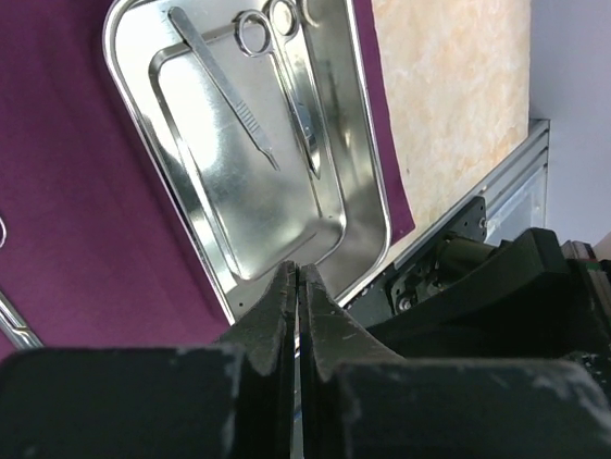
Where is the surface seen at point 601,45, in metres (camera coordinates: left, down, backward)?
(-0.391, -0.243, -0.557)

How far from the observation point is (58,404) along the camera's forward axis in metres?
0.031

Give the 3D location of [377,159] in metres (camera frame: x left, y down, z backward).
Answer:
(-0.054, -0.053, -0.320)

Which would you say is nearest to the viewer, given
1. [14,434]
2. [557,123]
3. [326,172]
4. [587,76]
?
[14,434]

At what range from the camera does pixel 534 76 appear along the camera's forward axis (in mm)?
632

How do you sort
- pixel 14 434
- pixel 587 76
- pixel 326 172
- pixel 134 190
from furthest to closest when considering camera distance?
1. pixel 587 76
2. pixel 326 172
3. pixel 134 190
4. pixel 14 434

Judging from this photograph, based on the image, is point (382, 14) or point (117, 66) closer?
point (117, 66)

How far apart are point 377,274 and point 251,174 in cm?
19.9

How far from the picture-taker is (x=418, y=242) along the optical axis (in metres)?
0.477

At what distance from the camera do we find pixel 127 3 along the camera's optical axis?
18.2 centimetres

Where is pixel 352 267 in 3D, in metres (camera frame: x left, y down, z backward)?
(-0.039, 0.031, -0.358)

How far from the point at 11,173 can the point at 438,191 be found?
40.7cm

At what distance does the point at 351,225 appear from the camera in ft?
1.239

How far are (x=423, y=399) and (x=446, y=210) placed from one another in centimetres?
50.1

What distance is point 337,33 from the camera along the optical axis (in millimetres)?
284

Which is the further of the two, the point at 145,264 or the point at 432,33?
the point at 432,33

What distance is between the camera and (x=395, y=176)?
409 millimetres

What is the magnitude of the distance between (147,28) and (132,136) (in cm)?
5.9

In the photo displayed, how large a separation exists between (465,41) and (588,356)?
39.7 centimetres

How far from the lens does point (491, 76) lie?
503mm

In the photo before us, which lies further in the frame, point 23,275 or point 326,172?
point 326,172

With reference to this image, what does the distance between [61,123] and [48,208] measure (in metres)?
0.044

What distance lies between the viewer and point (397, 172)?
16.17 inches
